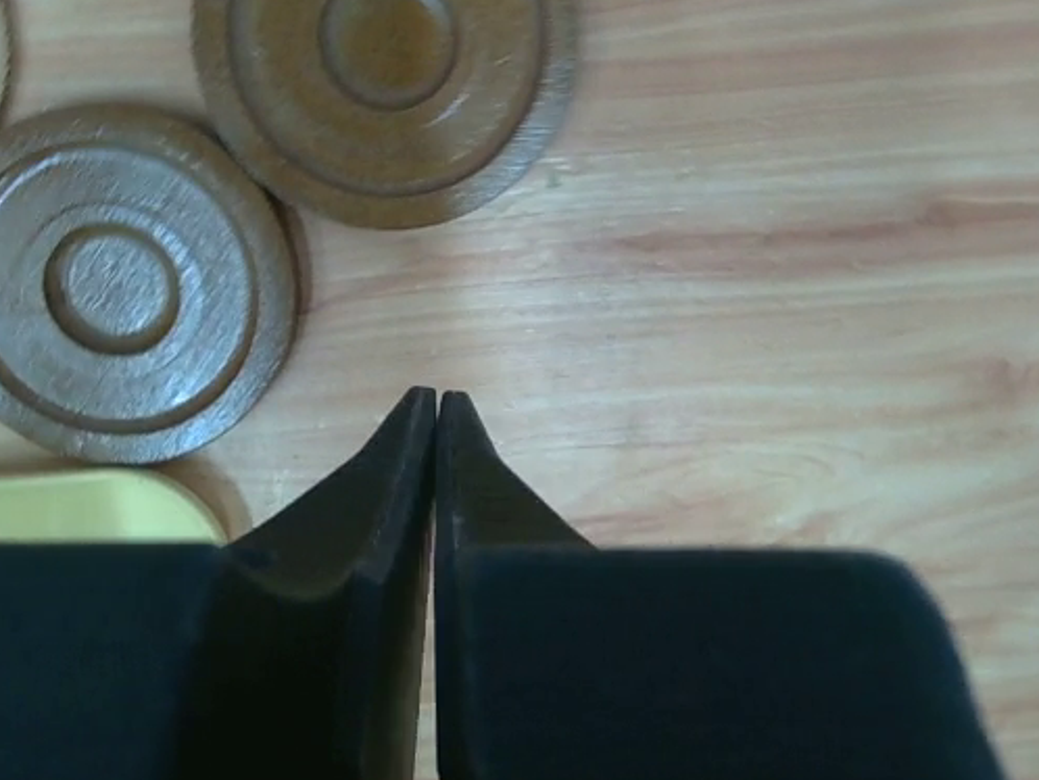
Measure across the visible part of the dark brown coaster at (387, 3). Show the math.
Actual size ≈ 10.8 cm
Edges: (195, 29), (574, 29)
Apparent size = 574 - 195 = 379 px
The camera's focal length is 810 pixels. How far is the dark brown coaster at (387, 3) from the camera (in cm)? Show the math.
Depth = focal length · actual size / apparent size = 810 · 10.8 / 379 = 23.1 cm
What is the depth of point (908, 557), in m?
0.277
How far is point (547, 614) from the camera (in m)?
0.032
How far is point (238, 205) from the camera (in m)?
0.240
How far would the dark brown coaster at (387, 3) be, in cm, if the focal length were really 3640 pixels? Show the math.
Depth = focal length · actual size / apparent size = 3640 · 10.8 / 379 = 103.7 cm
